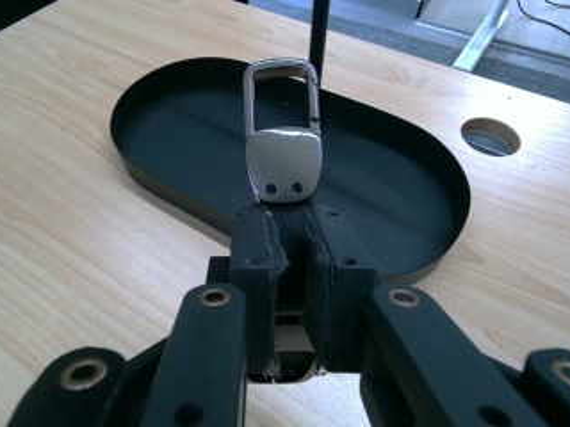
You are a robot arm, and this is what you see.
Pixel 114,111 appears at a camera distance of 321 millimetres.
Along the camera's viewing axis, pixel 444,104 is 386 millimetres out.
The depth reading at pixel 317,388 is 231 millimetres.
